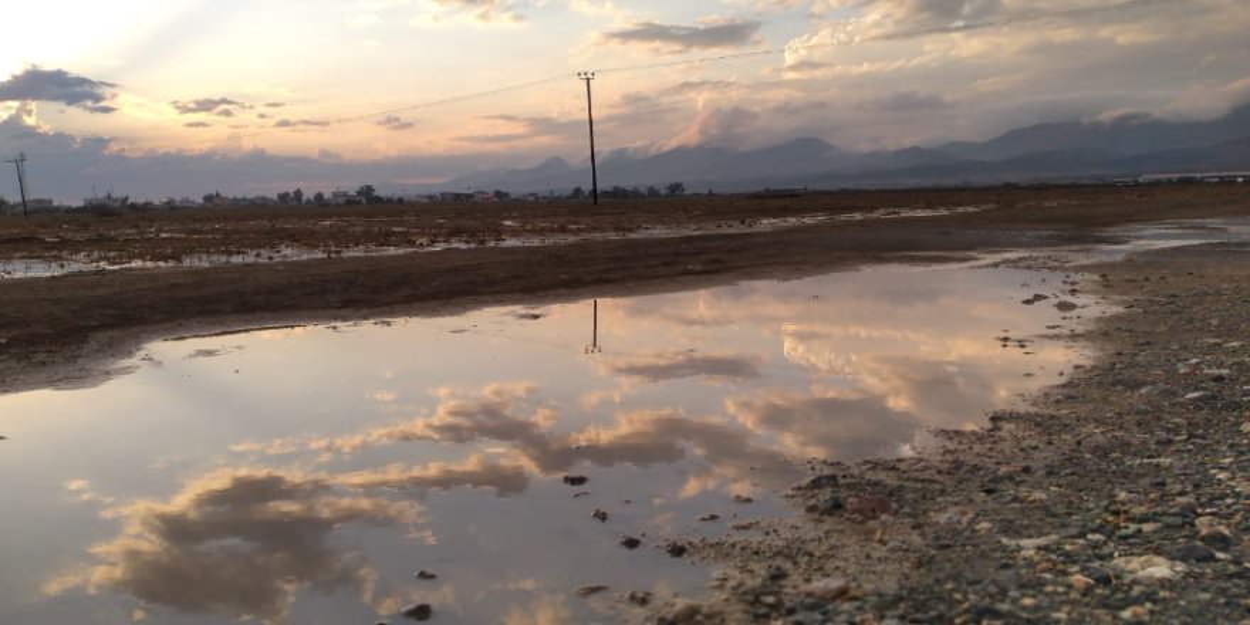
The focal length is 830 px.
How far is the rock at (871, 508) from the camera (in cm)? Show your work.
Edge pixels: (846, 507), (891, 507)
Real span: about 35.1 cm
Apparent span = 891 - 846 = 45 px
Depth = focal length * real span / apparent span = 830 * 35.1 / 45 = 647.4 cm
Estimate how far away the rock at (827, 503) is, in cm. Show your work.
Edge pixels: (806, 511), (844, 498)
Real span: about 30.8 cm
Apparent span = sqrt((844 - 806)^2 + (511 - 498)^2) = 40 px
Depth = focal length * real span / apparent span = 830 * 30.8 / 40 = 639.1 cm
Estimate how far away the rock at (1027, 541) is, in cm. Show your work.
Edge pixels: (1002, 543), (1060, 538)
Real span: about 37.8 cm
Apparent span = sqrt((1060 - 1002)^2 + (543 - 538)^2) = 58 px
Depth = focal length * real span / apparent span = 830 * 37.8 / 58 = 540.9 cm
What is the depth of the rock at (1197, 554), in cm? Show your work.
Edge pixels: (1173, 551), (1215, 554)
Real span: about 25.6 cm
Apparent span = sqrt((1215 - 1173)^2 + (554 - 551)^2) = 42 px
Depth = focal length * real span / apparent span = 830 * 25.6 / 42 = 505.9 cm
